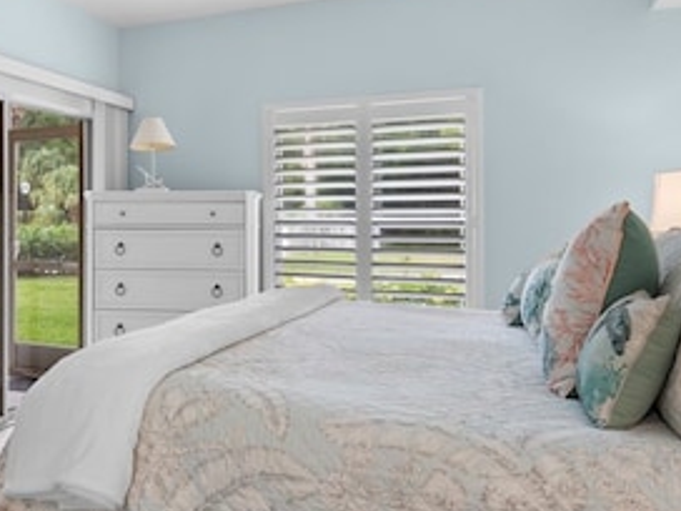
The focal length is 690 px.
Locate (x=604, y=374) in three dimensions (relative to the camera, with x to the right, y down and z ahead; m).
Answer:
(0.47, 0.22, 1.42)

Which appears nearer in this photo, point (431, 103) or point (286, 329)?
point (286, 329)

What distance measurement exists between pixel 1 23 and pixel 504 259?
10.2ft

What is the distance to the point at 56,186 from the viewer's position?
4118mm

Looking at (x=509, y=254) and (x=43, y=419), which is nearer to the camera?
(x=43, y=419)

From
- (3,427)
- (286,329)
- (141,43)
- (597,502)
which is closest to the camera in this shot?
(597,502)

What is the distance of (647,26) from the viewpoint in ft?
12.9

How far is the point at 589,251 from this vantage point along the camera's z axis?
175cm

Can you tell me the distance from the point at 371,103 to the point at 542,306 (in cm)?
233

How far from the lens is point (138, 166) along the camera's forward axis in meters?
4.66

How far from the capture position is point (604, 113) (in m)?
4.02

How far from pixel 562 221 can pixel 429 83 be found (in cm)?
107

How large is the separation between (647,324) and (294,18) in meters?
3.46

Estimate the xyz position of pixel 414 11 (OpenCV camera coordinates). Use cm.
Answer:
(41, -145, 417)

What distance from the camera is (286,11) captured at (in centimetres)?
436

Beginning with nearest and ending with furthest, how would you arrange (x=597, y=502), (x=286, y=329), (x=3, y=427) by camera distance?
(x=597, y=502)
(x=286, y=329)
(x=3, y=427)

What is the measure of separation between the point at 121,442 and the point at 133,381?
13 cm

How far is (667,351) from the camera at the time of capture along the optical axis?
4.65 feet

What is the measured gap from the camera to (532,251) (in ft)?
13.6

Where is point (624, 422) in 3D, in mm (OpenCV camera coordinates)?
(494, 297, 1397)

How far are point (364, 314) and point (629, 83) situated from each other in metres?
2.23

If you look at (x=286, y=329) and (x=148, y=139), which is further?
(x=148, y=139)

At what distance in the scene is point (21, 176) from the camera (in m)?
3.88
